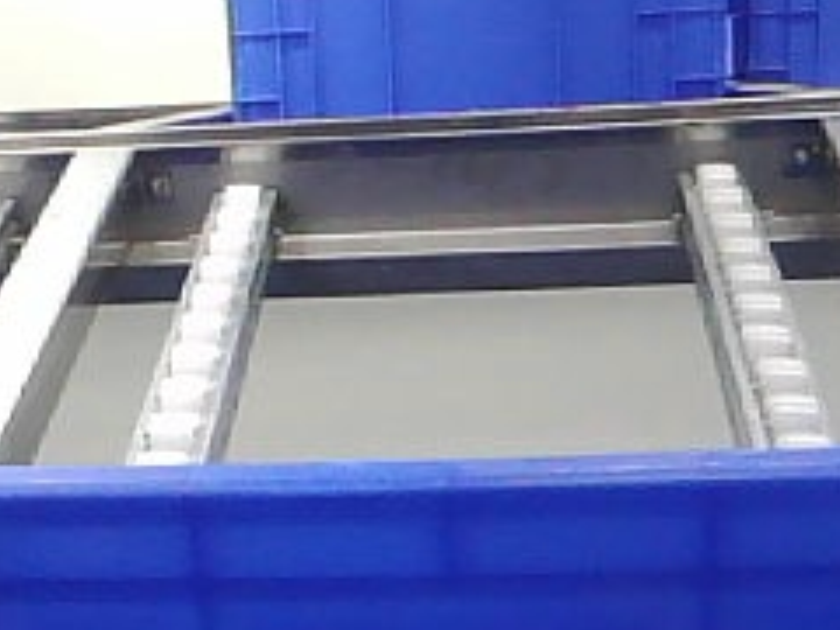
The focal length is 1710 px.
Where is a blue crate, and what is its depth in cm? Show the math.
Location: (554, 8)
Edges: (233, 31), (726, 2)
Span in pixels = sqrt((726 - 233)^2 + (31 - 2)^2) = 494 px
True span: about 39.9 cm
Depth = focal length * true span / span in pixels = 1710 * 39.9 / 494 = 138.1 cm
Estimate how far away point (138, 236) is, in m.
1.094
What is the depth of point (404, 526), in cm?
45.6
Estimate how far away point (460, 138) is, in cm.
107.2
